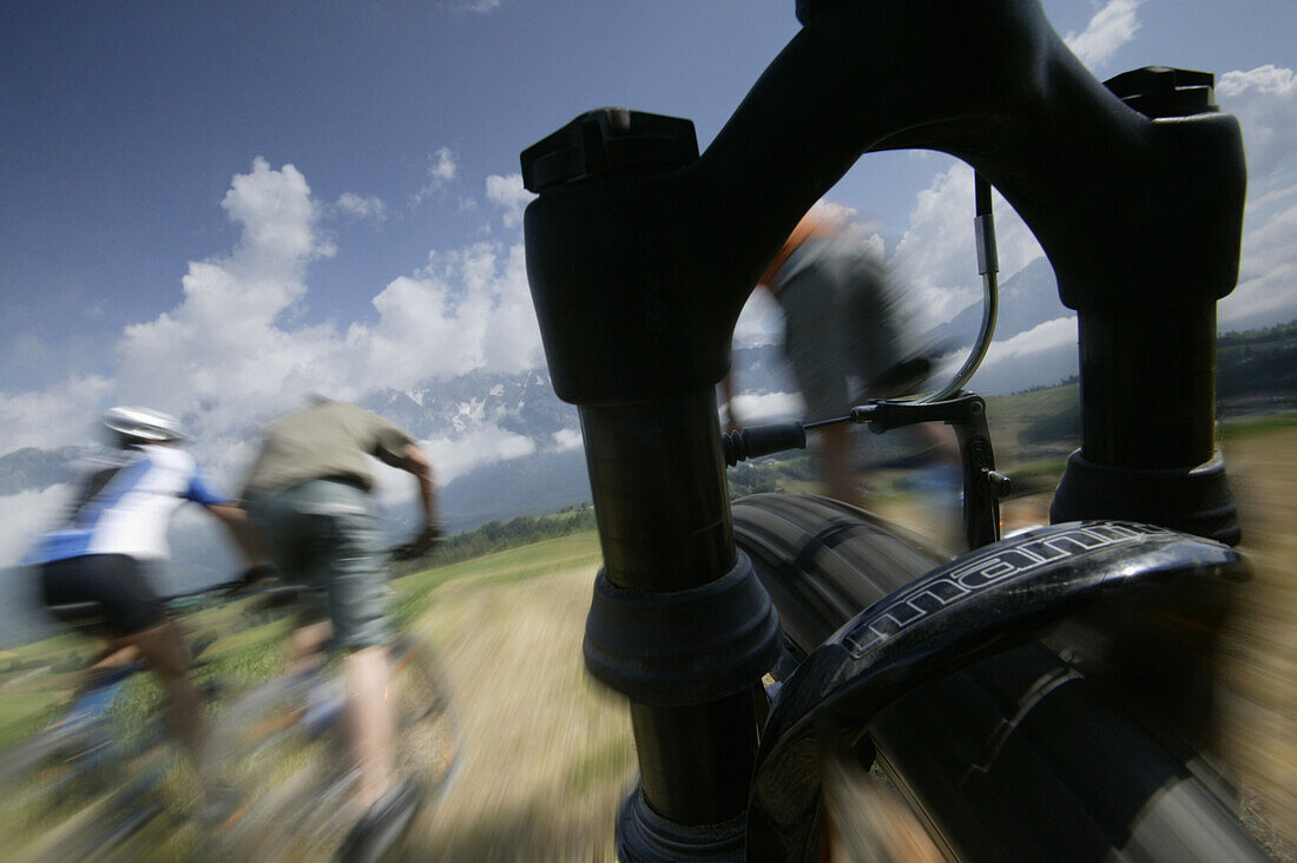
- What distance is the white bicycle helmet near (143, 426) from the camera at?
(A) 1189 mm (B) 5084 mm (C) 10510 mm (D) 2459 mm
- D
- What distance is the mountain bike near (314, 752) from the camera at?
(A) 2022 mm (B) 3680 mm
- A
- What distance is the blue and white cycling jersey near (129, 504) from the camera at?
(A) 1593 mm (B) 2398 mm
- B
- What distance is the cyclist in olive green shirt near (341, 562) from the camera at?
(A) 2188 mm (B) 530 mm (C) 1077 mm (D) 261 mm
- A
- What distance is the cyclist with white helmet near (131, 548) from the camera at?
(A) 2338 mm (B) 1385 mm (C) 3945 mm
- A
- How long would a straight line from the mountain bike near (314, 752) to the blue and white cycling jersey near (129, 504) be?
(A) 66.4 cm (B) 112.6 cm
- B
